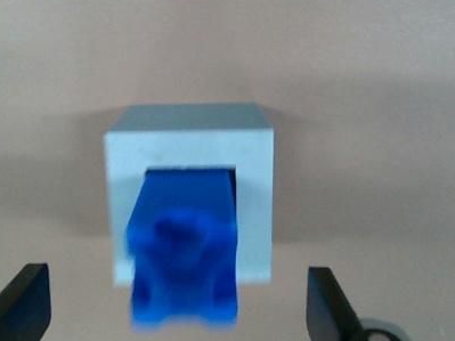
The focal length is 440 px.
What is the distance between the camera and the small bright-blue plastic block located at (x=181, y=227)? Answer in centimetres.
That's 18.6 cm.
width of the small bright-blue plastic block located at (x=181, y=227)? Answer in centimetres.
Maybe 4.5 cm.
